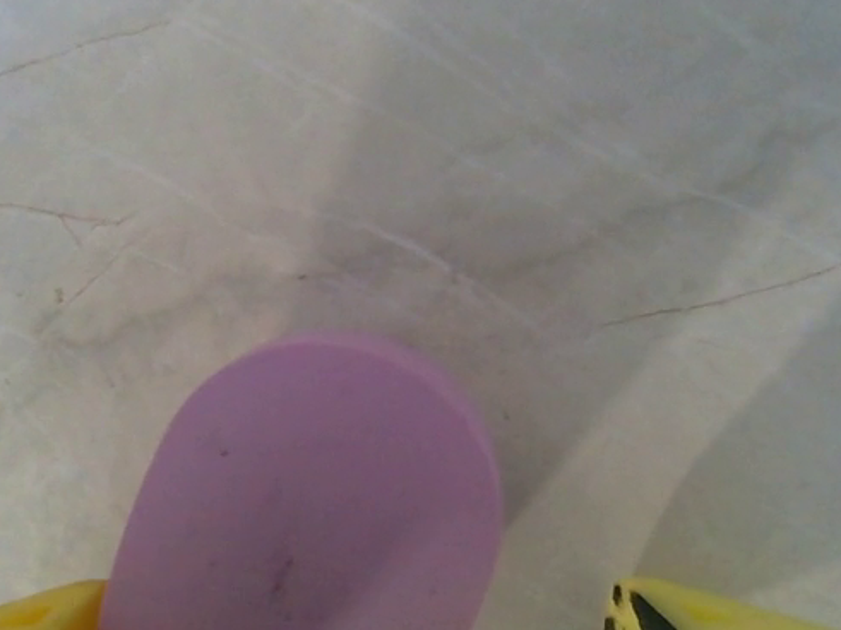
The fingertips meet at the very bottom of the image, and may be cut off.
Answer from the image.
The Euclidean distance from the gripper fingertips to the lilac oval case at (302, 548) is 2.3 centimeters.
